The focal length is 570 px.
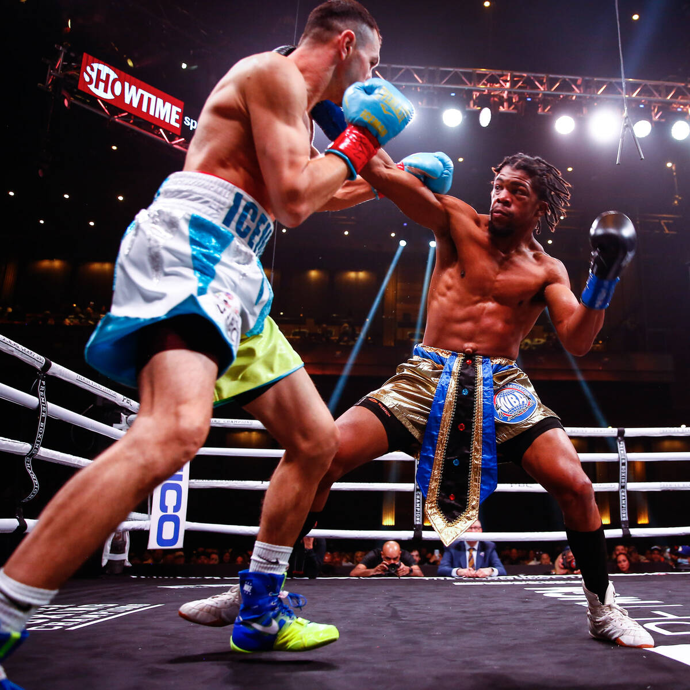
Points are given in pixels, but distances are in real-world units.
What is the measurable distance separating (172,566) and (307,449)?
2.55m

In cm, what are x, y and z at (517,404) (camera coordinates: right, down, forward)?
(55, 19, 183)

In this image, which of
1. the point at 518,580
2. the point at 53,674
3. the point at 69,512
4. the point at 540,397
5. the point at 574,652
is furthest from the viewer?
the point at 540,397

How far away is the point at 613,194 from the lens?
471 inches

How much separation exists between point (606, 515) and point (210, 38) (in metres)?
11.3

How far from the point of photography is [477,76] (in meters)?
7.79

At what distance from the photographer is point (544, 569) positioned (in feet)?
13.3

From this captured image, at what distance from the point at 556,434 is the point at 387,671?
0.92 m

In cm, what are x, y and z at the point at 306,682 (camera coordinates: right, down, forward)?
(-7, 63, 105)

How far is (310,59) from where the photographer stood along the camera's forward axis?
140 cm

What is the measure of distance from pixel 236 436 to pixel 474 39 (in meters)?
8.50

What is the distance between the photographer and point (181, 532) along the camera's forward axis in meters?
3.27

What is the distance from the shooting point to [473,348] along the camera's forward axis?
193 centimetres

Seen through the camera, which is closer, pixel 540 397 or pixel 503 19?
pixel 503 19

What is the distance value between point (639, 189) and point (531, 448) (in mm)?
11964

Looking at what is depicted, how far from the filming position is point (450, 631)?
1576 mm

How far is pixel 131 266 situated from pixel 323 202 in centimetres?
41

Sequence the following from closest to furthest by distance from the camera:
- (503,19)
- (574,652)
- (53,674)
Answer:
(53,674) < (574,652) < (503,19)

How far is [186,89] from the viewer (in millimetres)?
9383

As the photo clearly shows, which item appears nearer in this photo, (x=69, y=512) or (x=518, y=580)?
(x=69, y=512)

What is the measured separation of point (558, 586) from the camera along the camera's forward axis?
2715mm

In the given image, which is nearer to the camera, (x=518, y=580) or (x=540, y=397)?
(x=518, y=580)

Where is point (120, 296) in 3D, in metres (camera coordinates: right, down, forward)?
(-0.41, -0.09, 1.04)
